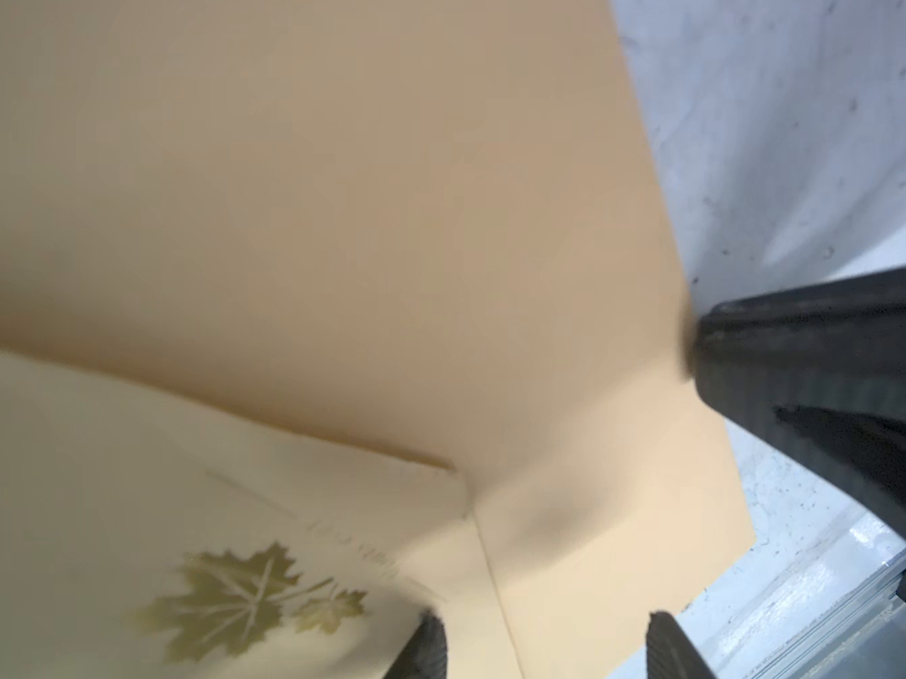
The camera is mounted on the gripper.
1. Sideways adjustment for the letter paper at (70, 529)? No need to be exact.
0.06 metres left, approximately.
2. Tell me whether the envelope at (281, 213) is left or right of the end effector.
From what I can see, left.
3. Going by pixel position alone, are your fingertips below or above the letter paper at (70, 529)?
In the camera image, the fingertips are below the letter paper at (70, 529).
